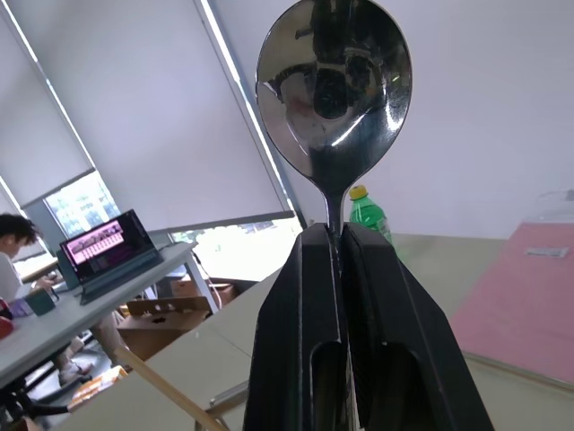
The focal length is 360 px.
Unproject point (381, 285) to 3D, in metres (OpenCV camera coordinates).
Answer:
(0.019, 0.014, 0.068)

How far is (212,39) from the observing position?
1051 mm

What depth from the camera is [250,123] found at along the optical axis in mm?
1134

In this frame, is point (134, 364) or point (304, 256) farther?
point (134, 364)

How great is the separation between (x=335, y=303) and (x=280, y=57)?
0.078 m

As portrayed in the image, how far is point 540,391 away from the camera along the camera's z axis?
0.325 metres

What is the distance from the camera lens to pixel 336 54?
10.5cm

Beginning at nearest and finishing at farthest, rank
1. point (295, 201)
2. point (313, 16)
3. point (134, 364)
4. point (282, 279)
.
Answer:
point (282, 279), point (313, 16), point (134, 364), point (295, 201)

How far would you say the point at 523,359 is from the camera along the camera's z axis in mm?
357

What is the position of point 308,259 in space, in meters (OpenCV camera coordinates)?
(0.006, 0.010, 0.076)

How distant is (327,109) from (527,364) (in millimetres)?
381

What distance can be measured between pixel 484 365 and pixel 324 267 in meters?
0.394

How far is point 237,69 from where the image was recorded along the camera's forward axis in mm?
1057

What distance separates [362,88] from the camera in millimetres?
105

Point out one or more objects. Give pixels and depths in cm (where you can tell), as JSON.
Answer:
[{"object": "metal spoon", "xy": [334, 82], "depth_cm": 10.5}, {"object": "person", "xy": [14, 235]}]

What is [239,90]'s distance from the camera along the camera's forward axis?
1.081 metres

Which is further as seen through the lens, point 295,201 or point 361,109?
point 295,201
